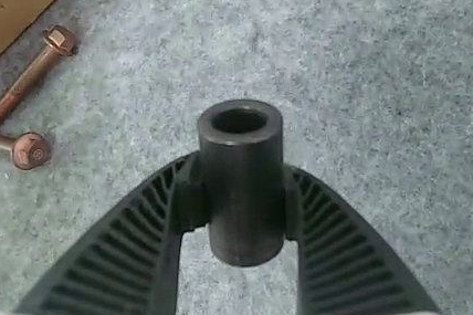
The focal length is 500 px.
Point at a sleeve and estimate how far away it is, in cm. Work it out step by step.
Position in the image: (240, 169)
Endpoints: (206, 184), (285, 181)
Apparent size = √((285 − 206)² + (184 − 181)²) = 79 px
Physical size ≈ 1.9 cm
Depth = focal length × physical size ÷ apparent size = 500 × 1.9 ÷ 79 = 12.0 cm
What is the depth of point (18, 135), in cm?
28.9
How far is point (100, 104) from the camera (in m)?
0.275
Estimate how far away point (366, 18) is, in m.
0.235
